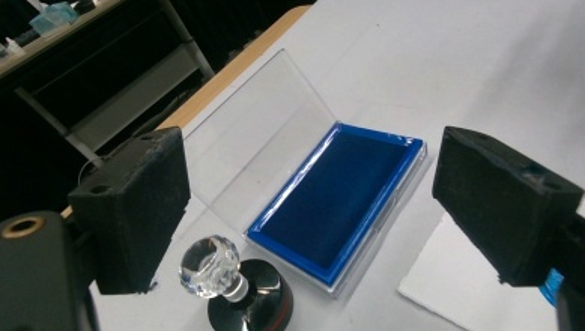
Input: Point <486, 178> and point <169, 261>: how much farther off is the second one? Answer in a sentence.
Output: The distance from the camera to point <169, 261> minus the distance to point <486, 178> comes out to 20.2 centimeters.
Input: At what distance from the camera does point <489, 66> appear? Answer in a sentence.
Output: The camera sees point <489, 66> at a depth of 30.4 centimeters.
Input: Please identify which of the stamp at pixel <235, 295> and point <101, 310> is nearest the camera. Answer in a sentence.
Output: Of point <101, 310> and the stamp at pixel <235, 295>, the one nearer the lens is the stamp at pixel <235, 295>.
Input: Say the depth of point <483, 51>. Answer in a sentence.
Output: Point <483, 51> lies at roughly 32.3 centimeters from the camera.
